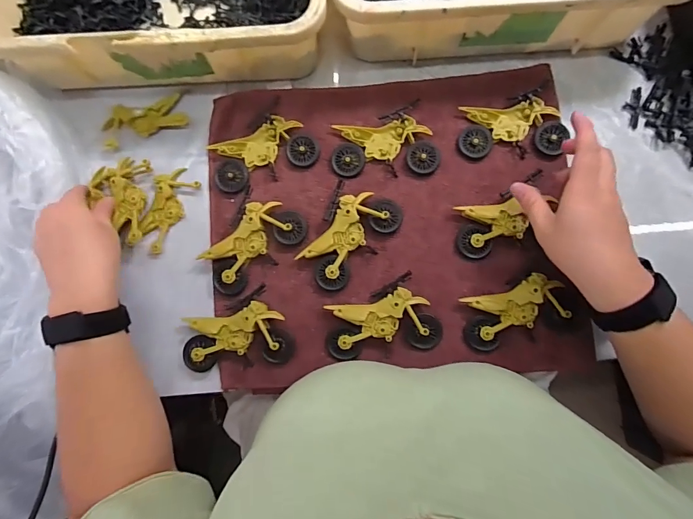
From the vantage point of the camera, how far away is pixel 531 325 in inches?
15.50

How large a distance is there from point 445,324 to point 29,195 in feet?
1.493

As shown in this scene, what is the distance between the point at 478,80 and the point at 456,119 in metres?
0.054

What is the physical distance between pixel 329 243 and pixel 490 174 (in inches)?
7.85

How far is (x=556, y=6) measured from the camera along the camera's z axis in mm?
364

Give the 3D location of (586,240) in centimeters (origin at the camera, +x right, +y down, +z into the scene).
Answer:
(20.0, -1.6, 31.8)

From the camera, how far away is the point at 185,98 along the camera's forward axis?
17.65 inches

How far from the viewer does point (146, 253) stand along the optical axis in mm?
430

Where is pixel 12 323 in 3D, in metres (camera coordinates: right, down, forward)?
(-0.337, 0.064, 0.384)

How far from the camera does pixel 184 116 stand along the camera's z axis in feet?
1.454

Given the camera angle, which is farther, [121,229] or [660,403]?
[121,229]

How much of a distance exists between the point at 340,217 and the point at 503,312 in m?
0.197

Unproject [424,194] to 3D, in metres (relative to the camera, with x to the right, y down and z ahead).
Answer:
(0.087, -0.073, 0.427)

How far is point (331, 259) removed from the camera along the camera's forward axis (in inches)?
16.10

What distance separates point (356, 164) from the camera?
1.403 ft

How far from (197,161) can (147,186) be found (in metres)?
0.065

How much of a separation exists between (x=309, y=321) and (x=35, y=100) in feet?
1.226

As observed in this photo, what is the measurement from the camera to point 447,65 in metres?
0.451

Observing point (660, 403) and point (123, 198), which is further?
point (123, 198)

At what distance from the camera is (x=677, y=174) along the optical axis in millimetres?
430
